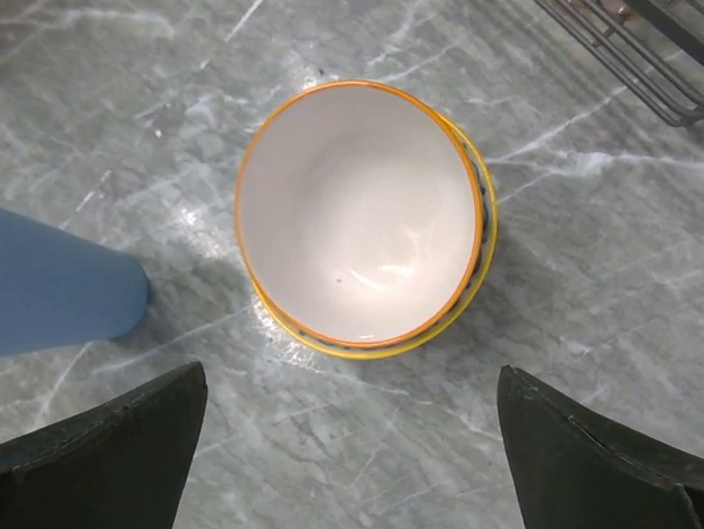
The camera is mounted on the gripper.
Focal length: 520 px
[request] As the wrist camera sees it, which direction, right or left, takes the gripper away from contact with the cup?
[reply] right
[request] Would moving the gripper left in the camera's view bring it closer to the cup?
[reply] yes
